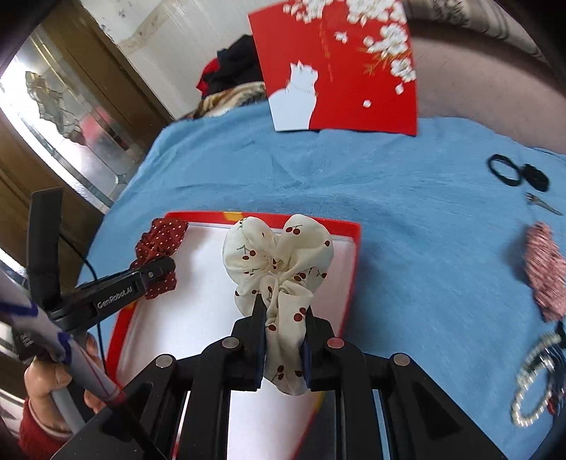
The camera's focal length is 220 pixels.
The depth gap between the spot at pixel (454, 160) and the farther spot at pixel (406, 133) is 4.7 centimeters.
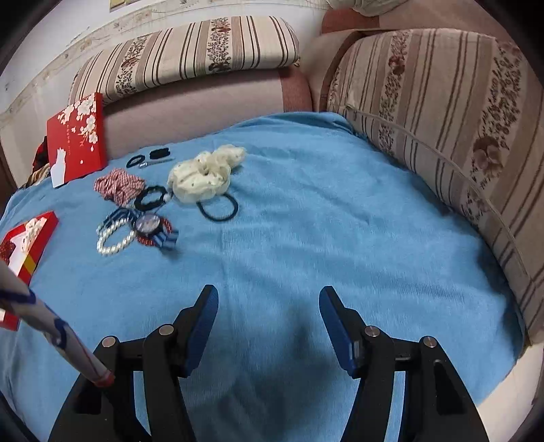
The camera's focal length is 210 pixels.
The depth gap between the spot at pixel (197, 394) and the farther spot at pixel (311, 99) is 43.7 centimeters.
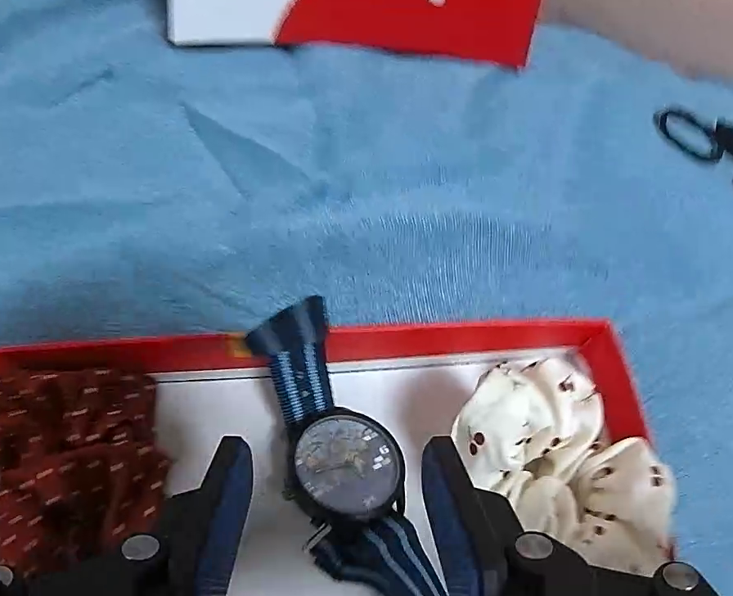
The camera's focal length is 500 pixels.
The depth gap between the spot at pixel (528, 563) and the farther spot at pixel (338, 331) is 9.4 centimeters.
